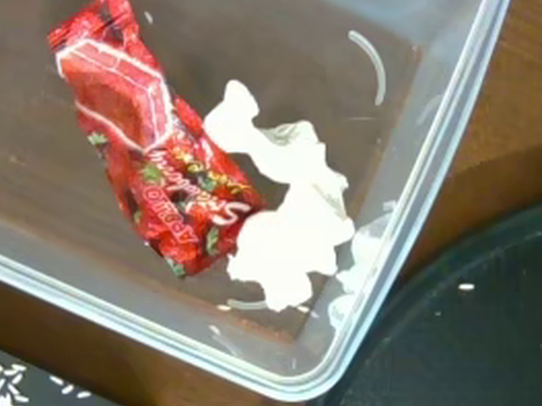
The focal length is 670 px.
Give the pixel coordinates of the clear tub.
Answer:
(446, 21)

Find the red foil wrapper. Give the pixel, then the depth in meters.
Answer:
(149, 141), 0.318 meters

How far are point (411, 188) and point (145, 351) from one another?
0.513ft

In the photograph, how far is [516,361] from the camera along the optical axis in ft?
1.02

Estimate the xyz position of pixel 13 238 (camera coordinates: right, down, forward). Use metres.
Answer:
(-0.120, 0.017, 0.316)

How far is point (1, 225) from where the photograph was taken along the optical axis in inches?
12.59

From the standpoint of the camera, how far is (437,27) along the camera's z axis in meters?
0.31

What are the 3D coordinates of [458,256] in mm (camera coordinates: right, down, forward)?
(89, 26, 312)

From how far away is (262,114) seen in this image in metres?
0.33

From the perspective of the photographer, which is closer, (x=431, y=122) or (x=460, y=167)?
(x=431, y=122)

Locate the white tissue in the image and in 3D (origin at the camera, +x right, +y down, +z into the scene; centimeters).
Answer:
(291, 217), at (0.9, 0.7, 29.2)

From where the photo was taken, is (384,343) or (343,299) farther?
(384,343)

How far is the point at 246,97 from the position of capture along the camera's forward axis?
0.29 meters

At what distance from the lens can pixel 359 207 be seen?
322mm

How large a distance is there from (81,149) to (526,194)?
21.7 centimetres

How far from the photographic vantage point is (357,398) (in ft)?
1.01

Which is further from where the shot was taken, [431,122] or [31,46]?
[31,46]

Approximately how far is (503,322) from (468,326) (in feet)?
0.06

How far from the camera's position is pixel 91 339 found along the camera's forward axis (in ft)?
1.03

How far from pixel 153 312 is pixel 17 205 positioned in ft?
0.28
